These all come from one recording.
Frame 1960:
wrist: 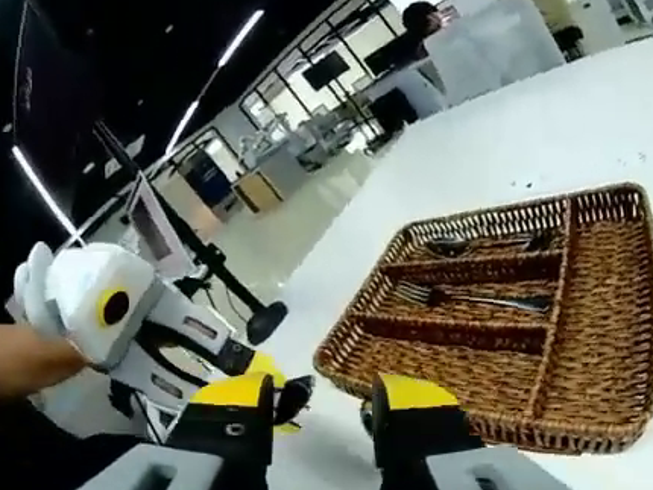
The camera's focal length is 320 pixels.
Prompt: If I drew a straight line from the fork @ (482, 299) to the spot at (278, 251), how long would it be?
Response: ~3.46 m.

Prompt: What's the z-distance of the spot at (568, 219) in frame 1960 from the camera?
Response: ~0.26 m.

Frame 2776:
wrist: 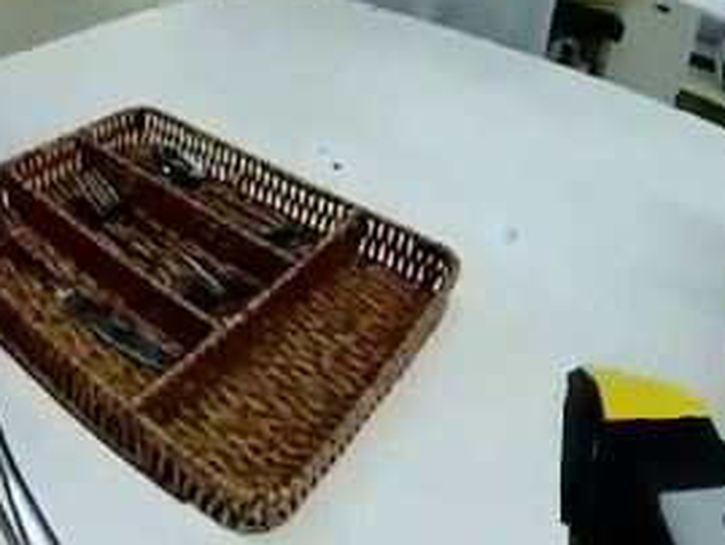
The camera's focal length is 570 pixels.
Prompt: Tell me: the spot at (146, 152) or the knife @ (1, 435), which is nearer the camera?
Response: The knife @ (1, 435).

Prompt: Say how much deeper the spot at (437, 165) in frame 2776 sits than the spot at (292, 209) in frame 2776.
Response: ~0.14 m.

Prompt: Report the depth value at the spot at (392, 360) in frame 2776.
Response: ~0.35 m.

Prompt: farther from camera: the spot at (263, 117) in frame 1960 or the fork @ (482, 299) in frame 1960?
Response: The spot at (263, 117) in frame 1960.

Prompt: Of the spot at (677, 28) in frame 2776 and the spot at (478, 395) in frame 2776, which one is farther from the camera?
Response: The spot at (677, 28) in frame 2776.

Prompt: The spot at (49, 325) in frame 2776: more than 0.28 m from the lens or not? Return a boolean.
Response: True

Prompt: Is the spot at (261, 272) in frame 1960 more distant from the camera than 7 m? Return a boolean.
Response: False

